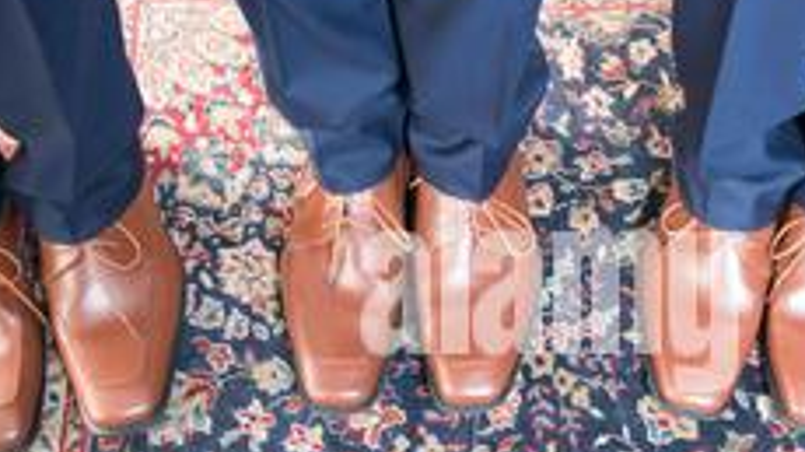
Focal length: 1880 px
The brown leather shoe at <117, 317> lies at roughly 1.4m from the camera.
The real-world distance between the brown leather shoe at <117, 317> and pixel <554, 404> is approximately 0.3m.
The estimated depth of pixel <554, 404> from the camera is 1.5m.
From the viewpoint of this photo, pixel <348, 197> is 1.4m away.
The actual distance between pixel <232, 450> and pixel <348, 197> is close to 0.2m.
